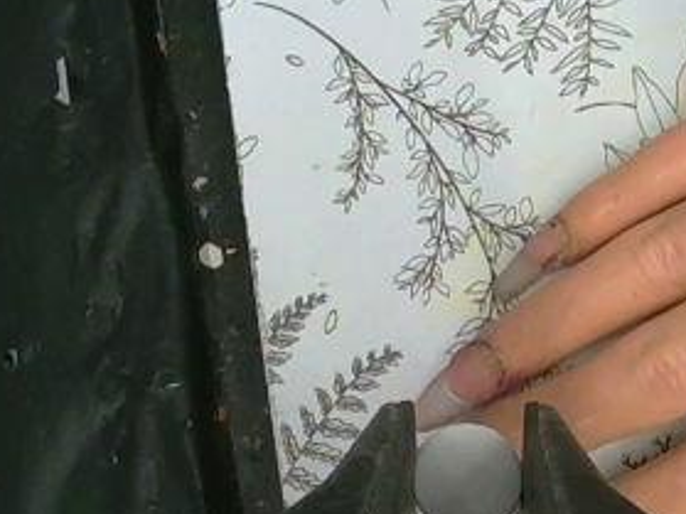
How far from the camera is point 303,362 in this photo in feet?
0.66

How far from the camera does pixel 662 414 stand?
0.16 meters

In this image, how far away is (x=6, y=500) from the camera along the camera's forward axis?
217mm

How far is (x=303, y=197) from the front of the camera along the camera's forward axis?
0.21 m

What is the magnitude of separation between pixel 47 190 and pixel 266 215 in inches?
2.14

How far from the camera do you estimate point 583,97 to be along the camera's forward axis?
19.6 centimetres

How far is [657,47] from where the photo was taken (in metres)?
0.19

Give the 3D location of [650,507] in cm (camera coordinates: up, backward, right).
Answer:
(-4.4, -16.1, 5.3)

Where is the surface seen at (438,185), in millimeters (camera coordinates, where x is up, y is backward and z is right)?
(15, -201, 20)

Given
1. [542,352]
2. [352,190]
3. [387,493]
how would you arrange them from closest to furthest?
[387,493] < [542,352] < [352,190]

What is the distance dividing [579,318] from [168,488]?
0.313 ft

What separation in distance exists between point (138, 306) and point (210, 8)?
69 mm

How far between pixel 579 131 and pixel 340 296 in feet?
0.20

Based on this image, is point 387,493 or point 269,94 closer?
point 387,493

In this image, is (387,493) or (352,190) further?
(352,190)

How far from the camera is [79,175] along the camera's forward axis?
229 mm

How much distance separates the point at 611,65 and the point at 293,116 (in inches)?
2.68

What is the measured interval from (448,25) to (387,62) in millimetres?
15

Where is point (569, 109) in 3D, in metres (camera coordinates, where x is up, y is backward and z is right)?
(0.030, -0.196, 0.047)

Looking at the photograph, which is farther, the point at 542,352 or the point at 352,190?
the point at 352,190

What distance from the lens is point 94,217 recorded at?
0.743 feet

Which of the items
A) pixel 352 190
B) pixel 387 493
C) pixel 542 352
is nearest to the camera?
pixel 387 493

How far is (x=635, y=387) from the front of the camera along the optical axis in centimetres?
16.1
